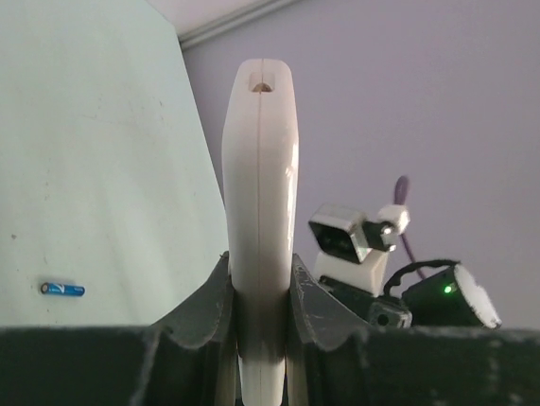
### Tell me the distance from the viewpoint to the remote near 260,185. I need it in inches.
About 3.4 in from the camera.

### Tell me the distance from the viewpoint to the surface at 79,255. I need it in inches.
About 15.3 in from the camera.

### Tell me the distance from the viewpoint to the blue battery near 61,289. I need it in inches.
About 13.6 in from the camera.

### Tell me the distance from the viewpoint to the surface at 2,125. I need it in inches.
About 13.5 in from the camera.

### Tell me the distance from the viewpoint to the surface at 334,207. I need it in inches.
About 11.5 in from the camera.

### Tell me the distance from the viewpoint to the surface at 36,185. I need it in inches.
About 14.2 in from the camera.

